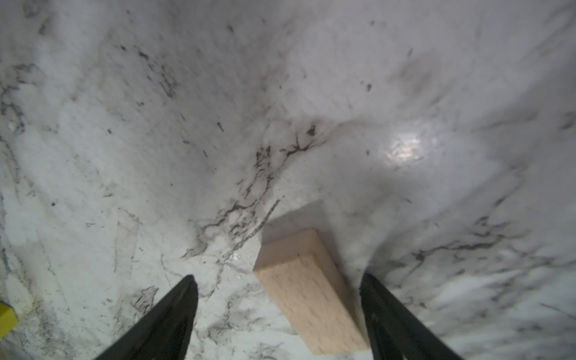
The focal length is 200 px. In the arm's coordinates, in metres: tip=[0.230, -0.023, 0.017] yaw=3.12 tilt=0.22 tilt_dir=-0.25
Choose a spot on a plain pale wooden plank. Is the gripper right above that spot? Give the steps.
Plain pale wooden plank: pixel (297, 273)
Where the gripper would land: (277, 287)
Gap right in the picture ~ 0.010 m
Gap up in the picture ~ 0.017 m
Picture right, in the arm's axes = (cos(yaw), sin(yaw)) = (cos(3.12), sin(3.12)) = (-1.000, 0.022)
Picture up, in the arm's axes = (-sin(yaw), cos(yaw)) = (-0.022, -1.000)
Move = gap right * picture right + gap up * picture up = 0.010 * (-1.000, 0.022) + 0.017 * (-0.022, -1.000) = (-0.010, -0.017) m
Target = tip + move = (0.230, -0.023) + (-0.010, -0.017) = (0.220, -0.040) m
Distance to move = sqrt((-0.010)**2 + (-0.017)**2) = 0.01972 m
Lined up (within 0.02 m)? 0.01972 < 0.02, so yes
